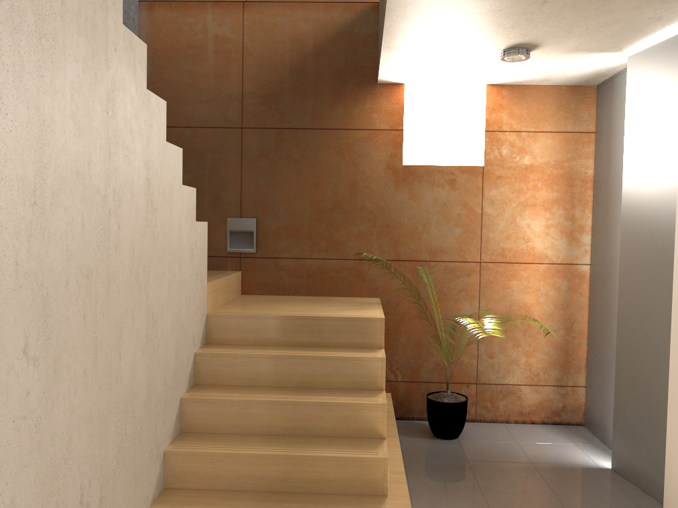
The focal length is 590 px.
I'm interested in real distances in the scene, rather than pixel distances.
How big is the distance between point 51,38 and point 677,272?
272 cm

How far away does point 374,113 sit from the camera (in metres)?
4.41

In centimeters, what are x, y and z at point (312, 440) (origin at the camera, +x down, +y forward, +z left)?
(93, 295, 13)

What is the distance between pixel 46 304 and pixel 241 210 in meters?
2.81

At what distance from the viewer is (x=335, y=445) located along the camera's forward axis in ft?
9.49

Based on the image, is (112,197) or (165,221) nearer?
(112,197)

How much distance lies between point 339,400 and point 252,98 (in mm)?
2464

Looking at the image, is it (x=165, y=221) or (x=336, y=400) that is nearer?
(x=165, y=221)

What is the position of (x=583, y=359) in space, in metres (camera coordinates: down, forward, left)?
(0.78, 4.43, -1.82)

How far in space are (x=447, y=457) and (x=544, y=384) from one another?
1.12 m

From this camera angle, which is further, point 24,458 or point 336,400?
point 336,400

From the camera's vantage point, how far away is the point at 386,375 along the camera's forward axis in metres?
4.49

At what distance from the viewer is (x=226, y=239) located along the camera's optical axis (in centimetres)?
450

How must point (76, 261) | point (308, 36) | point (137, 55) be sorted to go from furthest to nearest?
point (308, 36), point (137, 55), point (76, 261)

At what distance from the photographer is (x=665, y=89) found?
3203mm

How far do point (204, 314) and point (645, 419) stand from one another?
101 inches

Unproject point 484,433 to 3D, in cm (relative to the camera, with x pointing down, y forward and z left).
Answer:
(128, 425, -104)

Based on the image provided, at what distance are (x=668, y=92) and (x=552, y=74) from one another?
1.01 meters

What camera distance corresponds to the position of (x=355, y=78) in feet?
14.5

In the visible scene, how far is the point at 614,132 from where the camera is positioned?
4.03 meters

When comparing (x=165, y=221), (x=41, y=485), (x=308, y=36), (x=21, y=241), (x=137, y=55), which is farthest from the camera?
(x=308, y=36)

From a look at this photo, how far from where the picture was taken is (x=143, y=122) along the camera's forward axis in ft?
7.98

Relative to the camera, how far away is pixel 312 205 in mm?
4461
